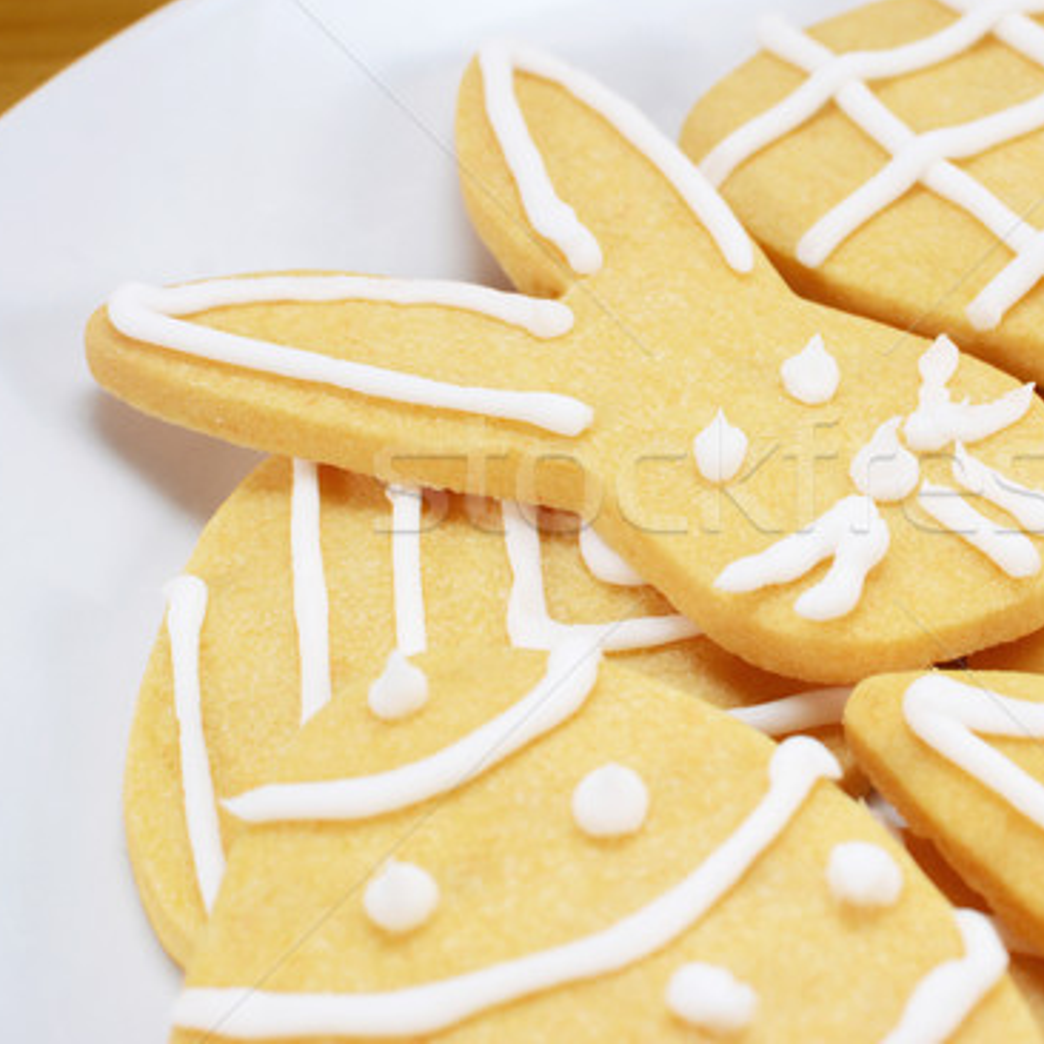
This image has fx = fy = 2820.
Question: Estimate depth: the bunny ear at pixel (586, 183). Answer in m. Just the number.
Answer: 0.269

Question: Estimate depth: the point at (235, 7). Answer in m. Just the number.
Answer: 0.294

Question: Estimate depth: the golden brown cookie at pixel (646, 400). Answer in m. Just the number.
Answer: 0.250

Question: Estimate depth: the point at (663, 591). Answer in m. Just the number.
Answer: 0.242

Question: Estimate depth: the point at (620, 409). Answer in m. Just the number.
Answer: 0.249

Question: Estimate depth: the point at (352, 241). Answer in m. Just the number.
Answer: 0.283

